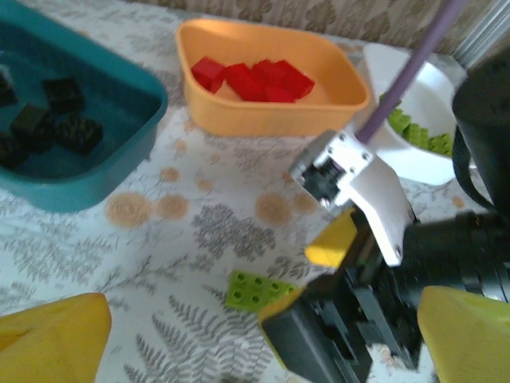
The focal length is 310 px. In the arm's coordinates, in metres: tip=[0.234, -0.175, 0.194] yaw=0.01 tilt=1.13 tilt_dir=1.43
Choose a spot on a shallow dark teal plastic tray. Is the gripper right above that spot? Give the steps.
Shallow dark teal plastic tray: pixel (60, 181)
Going straight down, the gripper lands at: (188, 378)
Error right in the picture ~ -0.113 m
Error up in the picture ~ 0.109 m
Picture right, in the arm's axes = (cos(yaw), sin(yaw)) = (cos(0.01), sin(0.01)) = (1.000, 0.010)
Picture up, in the arm's axes = (-sin(yaw), cos(yaw)) = (-0.010, 1.000)
Move = error right * picture right + error up * picture up = -0.113 * (1.000, 0.010) + 0.109 * (-0.010, 1.000) = (-0.114, 0.108) m
New position = tip + move = (0.234, -0.175) + (-0.114, 0.108) = (0.120, -0.067) m
Length of the move = sqrt((-0.114)**2 + 0.108**2) = 0.157 m
Lined up (within 0.02 m)? 0.157 >= 0.02, so no
